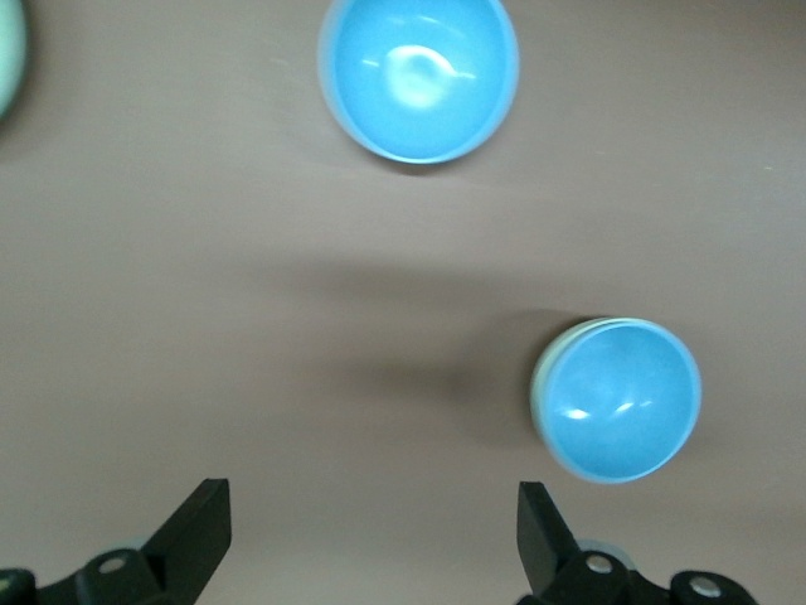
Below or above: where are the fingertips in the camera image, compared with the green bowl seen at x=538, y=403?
Below
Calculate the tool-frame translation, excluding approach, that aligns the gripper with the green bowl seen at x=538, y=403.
Right 12.4 cm, then down 4.4 cm
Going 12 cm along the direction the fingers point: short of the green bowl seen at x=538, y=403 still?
Yep
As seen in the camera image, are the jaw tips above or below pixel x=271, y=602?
Above
